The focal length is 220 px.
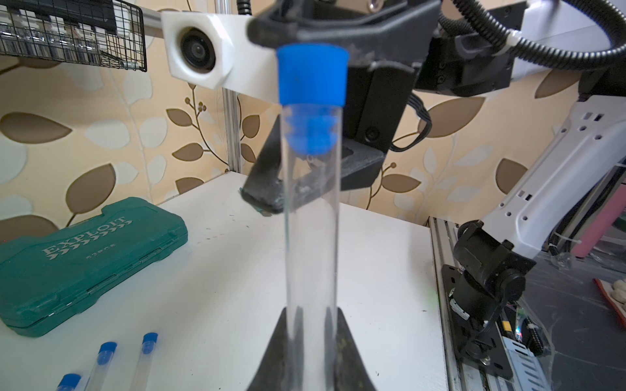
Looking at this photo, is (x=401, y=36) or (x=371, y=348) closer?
(x=401, y=36)

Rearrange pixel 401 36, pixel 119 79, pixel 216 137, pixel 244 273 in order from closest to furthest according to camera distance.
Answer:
pixel 401 36 → pixel 244 273 → pixel 119 79 → pixel 216 137

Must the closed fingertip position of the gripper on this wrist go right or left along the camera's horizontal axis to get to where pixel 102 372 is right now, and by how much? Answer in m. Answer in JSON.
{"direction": "left", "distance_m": 0.260}

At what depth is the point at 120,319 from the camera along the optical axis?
0.326 m

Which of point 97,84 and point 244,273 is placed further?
point 97,84

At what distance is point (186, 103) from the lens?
64.6cm

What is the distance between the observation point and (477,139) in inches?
21.90

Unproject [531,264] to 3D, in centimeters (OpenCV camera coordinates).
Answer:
(30.3, 8.9, 30.1)

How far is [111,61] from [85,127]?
0.204 meters

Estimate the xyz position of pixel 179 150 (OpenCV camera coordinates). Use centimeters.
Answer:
(-39.8, -12.5, 65.3)

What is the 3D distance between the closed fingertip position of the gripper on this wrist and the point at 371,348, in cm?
29.2

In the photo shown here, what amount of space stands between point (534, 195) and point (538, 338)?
0.779ft

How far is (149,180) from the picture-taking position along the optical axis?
0.592 metres

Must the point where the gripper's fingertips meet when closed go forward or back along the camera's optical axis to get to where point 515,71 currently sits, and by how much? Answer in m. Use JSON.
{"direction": "forward", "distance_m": 0.081}

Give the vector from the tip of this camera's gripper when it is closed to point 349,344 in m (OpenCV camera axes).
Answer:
(0.011, -0.007, -0.028)

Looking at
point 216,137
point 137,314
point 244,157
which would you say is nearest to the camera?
point 137,314

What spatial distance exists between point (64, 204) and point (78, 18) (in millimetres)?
344

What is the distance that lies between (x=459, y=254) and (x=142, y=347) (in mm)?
490

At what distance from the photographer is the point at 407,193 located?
675 mm

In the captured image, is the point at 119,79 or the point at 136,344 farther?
the point at 119,79

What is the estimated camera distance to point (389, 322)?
36.0cm

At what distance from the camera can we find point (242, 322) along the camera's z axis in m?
0.338

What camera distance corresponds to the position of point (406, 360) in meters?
0.313

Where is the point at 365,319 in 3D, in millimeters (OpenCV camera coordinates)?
(89, 192, 362)

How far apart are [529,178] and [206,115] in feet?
2.631

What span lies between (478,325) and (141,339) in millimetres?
510

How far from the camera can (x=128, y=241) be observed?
0.388m
